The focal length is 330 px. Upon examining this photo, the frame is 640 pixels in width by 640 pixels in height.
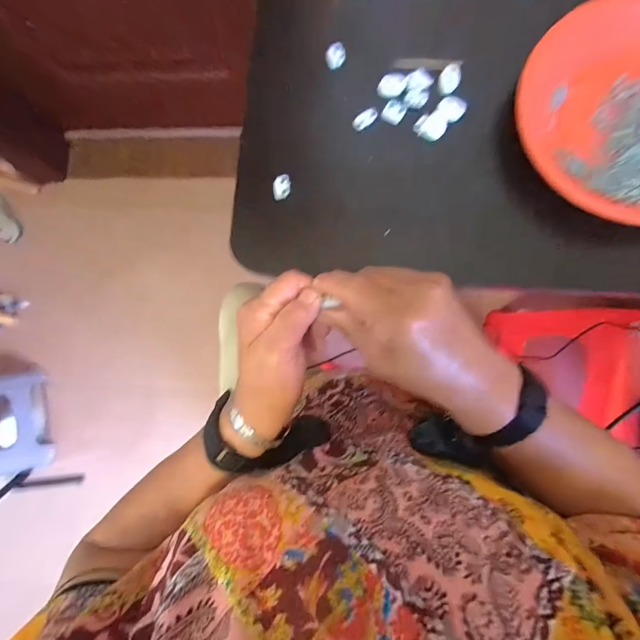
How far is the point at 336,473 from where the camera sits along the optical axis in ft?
0.792

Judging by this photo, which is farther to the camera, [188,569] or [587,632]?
[188,569]

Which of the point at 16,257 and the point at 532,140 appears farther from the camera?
the point at 16,257

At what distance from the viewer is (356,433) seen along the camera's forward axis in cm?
29.7

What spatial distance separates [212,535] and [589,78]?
452mm

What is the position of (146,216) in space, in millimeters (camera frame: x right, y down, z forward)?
(-639, -383, 1256)

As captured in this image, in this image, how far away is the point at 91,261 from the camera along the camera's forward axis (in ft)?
4.202

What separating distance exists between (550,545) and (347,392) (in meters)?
0.210

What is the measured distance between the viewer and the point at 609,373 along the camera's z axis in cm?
52.9

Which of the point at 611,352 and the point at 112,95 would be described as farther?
the point at 112,95

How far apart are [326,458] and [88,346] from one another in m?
1.296

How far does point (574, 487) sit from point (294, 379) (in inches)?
9.06

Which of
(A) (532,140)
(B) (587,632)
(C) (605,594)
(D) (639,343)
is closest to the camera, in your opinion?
(B) (587,632)

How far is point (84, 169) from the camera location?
3.946ft

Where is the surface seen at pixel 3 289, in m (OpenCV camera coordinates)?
(-1.063, -0.103, 1.155)

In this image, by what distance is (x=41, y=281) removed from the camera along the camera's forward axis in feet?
3.967

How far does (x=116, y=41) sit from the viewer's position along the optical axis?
112.9 cm

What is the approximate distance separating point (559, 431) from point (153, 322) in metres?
1.386

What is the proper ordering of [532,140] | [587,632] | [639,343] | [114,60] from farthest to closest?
[114,60] → [639,343] → [532,140] → [587,632]

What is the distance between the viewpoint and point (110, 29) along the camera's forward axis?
109.2 centimetres

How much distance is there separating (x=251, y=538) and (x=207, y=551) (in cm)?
2.6

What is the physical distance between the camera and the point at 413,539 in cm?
18.5

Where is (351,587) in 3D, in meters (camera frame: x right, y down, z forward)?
(0.016, 0.137, 0.170)
